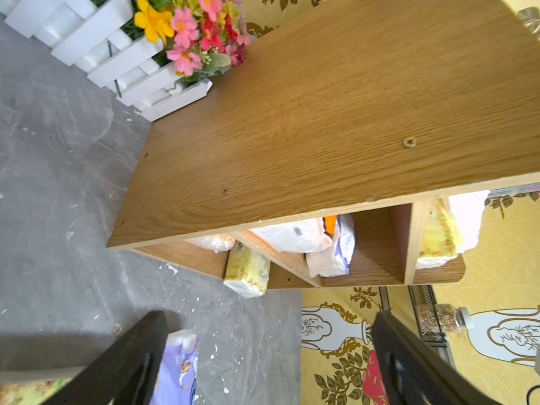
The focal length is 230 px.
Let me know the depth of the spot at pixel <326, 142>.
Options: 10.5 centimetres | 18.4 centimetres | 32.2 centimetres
18.4 centimetres
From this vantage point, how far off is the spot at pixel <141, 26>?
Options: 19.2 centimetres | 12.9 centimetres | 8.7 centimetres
19.2 centimetres
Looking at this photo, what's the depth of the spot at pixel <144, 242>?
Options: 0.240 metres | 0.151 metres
0.240 metres
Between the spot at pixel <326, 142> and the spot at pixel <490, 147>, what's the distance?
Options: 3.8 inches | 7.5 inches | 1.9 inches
3.8 inches
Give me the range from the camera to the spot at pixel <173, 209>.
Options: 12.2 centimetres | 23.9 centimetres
23.9 centimetres
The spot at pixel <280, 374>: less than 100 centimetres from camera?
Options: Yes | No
Yes
